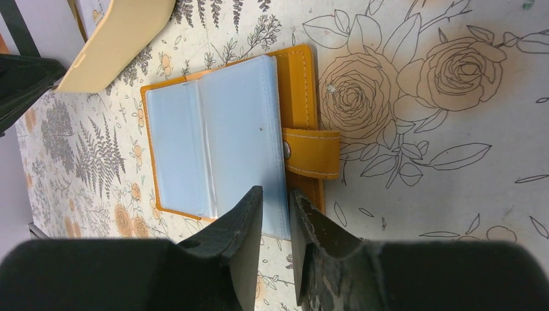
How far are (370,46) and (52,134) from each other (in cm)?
48.6

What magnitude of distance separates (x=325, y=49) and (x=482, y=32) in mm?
61

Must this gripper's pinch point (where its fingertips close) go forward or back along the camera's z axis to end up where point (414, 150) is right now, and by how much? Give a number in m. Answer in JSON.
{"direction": "back", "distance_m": 0.034}

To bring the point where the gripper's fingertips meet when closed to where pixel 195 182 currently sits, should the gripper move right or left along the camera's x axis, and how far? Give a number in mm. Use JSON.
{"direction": "left", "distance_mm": 56}

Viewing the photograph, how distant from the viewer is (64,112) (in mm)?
372

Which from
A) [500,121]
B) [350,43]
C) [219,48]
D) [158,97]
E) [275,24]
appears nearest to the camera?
[500,121]

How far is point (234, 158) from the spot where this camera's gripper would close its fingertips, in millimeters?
32

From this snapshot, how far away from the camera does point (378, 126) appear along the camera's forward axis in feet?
0.401

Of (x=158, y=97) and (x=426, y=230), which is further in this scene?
(x=158, y=97)

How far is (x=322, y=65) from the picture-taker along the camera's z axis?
5.28 inches

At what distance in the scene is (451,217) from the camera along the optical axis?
0.110m

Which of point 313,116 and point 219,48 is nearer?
point 313,116

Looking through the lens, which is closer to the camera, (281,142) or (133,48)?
(281,142)

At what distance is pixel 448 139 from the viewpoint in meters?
0.107

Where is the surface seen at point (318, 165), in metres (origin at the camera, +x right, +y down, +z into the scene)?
(0.019, 0.003, 0.128)

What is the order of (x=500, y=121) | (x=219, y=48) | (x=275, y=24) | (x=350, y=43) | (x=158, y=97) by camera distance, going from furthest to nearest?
(x=158, y=97) → (x=219, y=48) → (x=275, y=24) → (x=350, y=43) → (x=500, y=121)

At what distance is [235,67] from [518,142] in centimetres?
12.4

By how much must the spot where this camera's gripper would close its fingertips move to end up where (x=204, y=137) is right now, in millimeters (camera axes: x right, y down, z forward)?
(-46, -32, 30)

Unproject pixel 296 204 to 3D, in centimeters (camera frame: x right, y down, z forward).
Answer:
(0.8, 1.9, 11.7)

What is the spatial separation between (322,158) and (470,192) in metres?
0.059

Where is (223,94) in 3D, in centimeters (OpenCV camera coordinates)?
(-3.0, -3.6, 15.8)

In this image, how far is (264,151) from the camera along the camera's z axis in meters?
0.144

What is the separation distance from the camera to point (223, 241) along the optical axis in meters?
0.077

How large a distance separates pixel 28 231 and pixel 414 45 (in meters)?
0.849

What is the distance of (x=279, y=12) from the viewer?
0.144 m

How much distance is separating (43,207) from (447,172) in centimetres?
66.8

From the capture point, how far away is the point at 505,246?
1.31 inches
